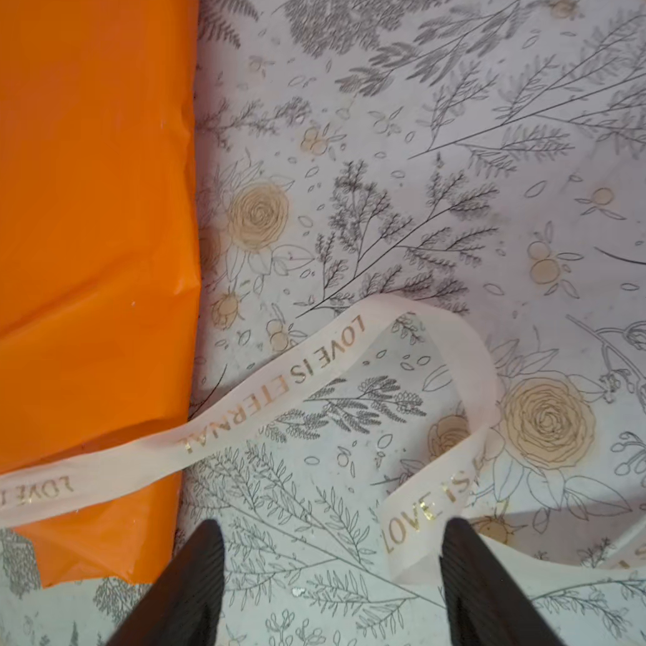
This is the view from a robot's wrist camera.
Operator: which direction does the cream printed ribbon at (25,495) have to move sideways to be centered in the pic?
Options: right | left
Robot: right
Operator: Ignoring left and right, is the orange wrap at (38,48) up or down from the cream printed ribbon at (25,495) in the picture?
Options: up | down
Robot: up
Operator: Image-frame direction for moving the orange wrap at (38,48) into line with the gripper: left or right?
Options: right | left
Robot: right
